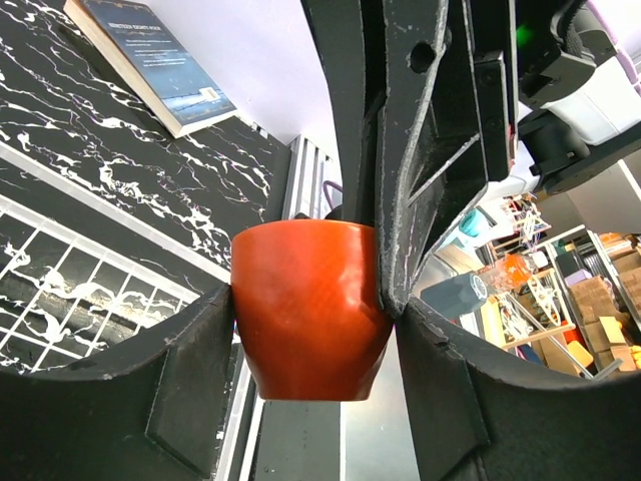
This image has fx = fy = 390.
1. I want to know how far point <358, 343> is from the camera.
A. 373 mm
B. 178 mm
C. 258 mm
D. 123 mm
D
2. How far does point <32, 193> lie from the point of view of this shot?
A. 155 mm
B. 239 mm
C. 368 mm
C
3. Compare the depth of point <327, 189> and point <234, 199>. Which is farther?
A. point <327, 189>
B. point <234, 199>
A
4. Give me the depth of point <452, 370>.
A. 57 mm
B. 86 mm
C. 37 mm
B
